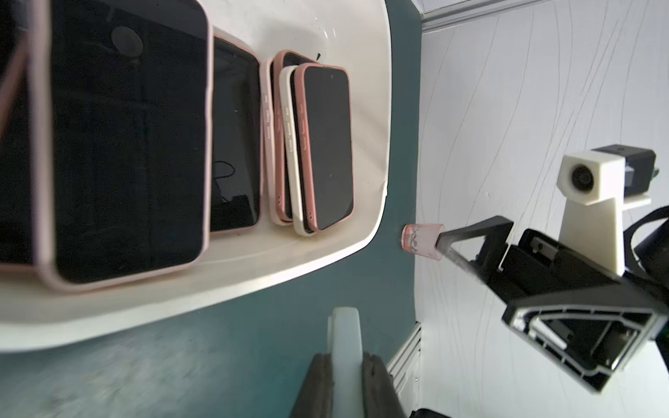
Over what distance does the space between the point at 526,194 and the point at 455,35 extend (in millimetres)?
370

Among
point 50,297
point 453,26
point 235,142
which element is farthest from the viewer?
point 453,26

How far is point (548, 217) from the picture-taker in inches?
22.85

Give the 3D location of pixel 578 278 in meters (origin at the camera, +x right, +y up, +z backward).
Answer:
(0.186, -0.050, -0.208)

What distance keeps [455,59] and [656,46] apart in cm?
33.9

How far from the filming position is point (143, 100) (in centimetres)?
15.2

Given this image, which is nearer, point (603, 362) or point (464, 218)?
point (603, 362)

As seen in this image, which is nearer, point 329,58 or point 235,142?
point 235,142

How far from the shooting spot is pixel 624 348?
16.8cm

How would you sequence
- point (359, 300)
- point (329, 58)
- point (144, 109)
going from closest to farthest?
point (144, 109), point (329, 58), point (359, 300)

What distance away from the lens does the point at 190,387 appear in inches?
9.34

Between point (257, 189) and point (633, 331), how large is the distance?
0.960 feet

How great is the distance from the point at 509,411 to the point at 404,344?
296 millimetres

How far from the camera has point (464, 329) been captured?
27.27 inches

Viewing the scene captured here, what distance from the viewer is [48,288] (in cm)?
13.1

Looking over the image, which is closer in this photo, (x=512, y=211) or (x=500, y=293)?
(x=500, y=293)

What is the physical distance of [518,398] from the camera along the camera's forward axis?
63.9 centimetres

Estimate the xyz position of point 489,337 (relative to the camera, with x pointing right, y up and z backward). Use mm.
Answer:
(371, -288, -663)

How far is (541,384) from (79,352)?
0.80 meters

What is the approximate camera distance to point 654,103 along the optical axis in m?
0.48

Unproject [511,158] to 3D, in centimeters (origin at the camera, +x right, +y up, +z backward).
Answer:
(38.7, 10.4, -60.7)

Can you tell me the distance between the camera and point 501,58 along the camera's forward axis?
59.9cm

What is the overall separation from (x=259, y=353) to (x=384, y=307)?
320 mm
